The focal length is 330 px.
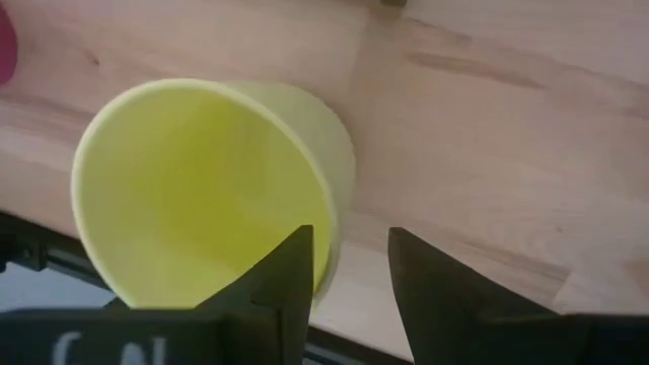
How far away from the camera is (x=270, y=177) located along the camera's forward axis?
176mm

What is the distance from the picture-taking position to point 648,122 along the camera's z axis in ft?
0.480

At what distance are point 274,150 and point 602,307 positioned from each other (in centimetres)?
19.1

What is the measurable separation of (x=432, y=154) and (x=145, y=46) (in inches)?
6.26

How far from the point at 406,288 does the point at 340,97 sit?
106 millimetres

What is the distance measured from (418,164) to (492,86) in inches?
1.93

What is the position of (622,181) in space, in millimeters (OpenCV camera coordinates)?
(141, 0, 154)

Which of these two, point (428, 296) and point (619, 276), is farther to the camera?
point (619, 276)

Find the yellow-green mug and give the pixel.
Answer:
[204,183]

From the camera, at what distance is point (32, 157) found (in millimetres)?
202

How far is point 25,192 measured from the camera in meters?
0.210

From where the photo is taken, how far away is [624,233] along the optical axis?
0.160m

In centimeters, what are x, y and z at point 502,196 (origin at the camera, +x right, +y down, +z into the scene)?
(9.0, 0.7, 16.4)

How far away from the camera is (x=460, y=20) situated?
0.147 m

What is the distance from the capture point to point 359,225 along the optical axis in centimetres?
18.0

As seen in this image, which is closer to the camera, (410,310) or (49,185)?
(410,310)

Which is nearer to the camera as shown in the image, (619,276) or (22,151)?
(619,276)

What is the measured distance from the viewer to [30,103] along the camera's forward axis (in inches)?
7.56
